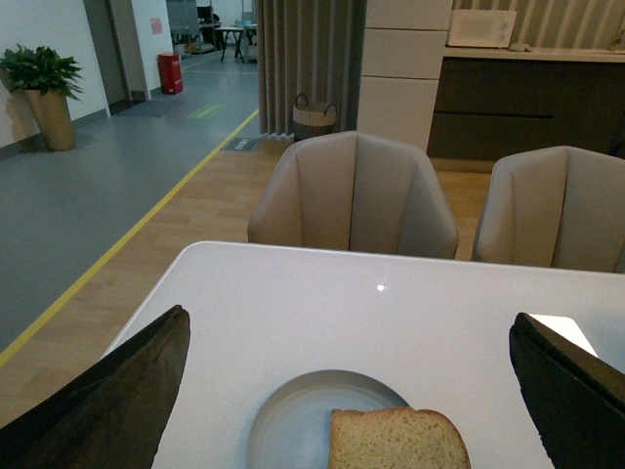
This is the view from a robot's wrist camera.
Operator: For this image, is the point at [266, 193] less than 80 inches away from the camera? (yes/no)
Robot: Yes.
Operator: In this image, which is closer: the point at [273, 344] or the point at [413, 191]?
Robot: The point at [273, 344].
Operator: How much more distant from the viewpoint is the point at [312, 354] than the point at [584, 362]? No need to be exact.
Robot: ~19 inches.
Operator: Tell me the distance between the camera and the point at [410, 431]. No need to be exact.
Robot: ~16 inches.
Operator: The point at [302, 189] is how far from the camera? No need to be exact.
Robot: ~36 inches.
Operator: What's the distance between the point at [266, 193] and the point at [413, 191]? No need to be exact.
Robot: ~13 inches.
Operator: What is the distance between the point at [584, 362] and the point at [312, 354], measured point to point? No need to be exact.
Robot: ~20 inches.
